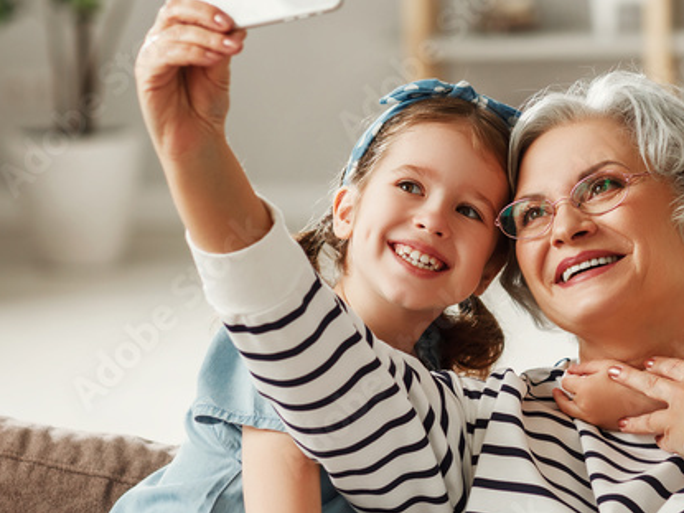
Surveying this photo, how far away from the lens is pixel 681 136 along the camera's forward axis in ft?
4.44

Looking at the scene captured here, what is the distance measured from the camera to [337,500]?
131cm

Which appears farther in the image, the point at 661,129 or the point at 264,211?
the point at 661,129

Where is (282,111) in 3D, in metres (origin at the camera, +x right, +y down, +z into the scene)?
(-0.23, -0.59, 5.95)

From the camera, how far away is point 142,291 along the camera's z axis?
196 inches

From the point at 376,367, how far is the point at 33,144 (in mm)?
4307

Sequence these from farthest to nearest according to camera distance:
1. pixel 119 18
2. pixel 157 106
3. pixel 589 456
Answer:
pixel 119 18 > pixel 589 456 > pixel 157 106

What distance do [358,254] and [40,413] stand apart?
2549 mm

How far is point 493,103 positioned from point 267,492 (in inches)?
18.8

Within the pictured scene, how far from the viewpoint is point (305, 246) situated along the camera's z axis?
5.07ft

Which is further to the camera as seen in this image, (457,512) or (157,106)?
(457,512)

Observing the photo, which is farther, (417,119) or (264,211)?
(417,119)

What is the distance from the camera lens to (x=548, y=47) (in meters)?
5.46

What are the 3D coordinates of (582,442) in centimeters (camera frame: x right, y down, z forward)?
(22, 17, 130)

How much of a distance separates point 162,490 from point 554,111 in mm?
508

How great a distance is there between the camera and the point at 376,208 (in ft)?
4.41

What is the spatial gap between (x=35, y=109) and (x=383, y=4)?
1455mm

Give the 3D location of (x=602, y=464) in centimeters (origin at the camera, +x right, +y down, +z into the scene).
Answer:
(23, 18, 127)

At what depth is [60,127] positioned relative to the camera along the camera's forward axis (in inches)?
215

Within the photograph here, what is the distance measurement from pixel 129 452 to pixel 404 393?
439 millimetres

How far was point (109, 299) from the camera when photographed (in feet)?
16.0

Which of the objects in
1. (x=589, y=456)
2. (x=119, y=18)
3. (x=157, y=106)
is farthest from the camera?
(x=119, y=18)

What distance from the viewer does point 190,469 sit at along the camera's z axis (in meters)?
1.35
